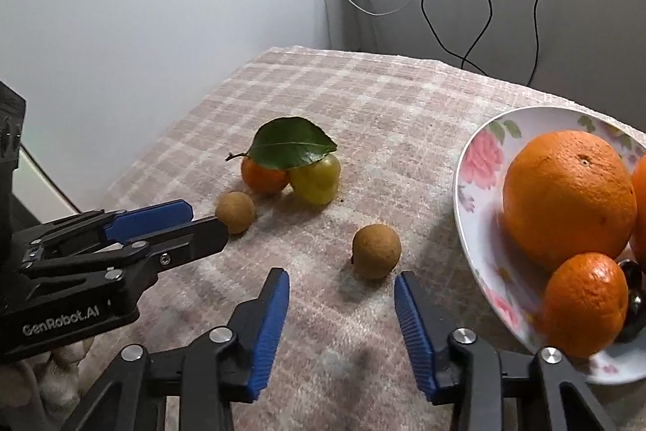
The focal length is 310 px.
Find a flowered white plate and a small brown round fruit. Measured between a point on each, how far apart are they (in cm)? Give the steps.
Flowered white plate: pixel (477, 146), depth ≈ 15.8 cm
Small brown round fruit: pixel (376, 251), depth ≈ 14.3 cm
Gap in the image plane ≈ 8.2 cm
Depth gap = 15.8 - 14.3 = 1.5 cm
Straight-line distance = √(gap in the image plane² + depth gap²) = √(8.2² + 1.5²) = 8.3 cm
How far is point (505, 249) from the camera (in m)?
0.130
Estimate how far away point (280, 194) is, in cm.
20.7
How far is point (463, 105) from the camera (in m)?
0.235
